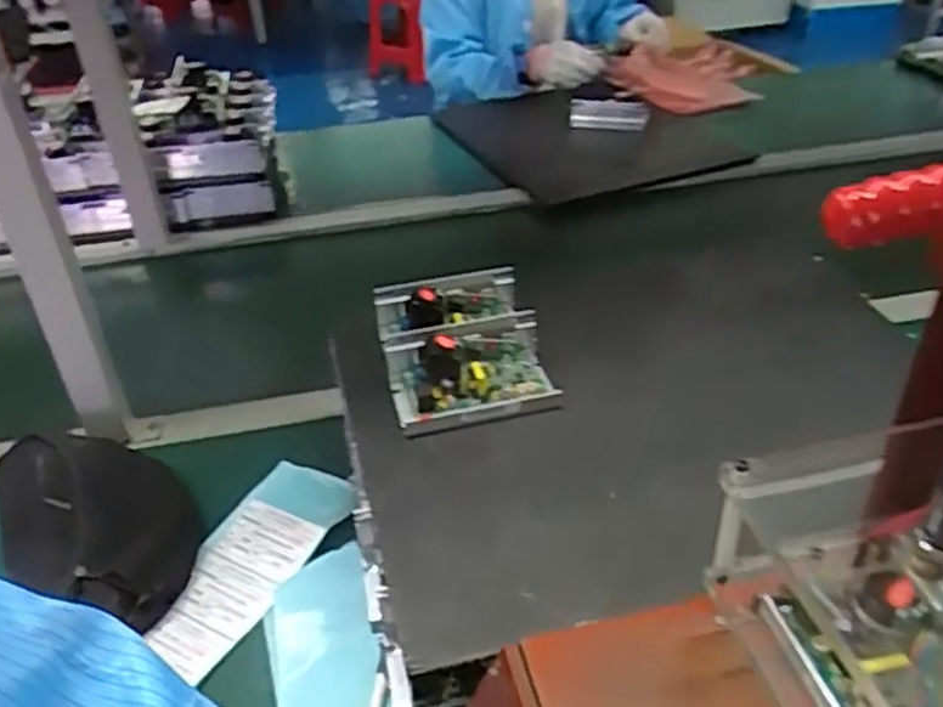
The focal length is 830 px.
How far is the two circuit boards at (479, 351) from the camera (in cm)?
72.0
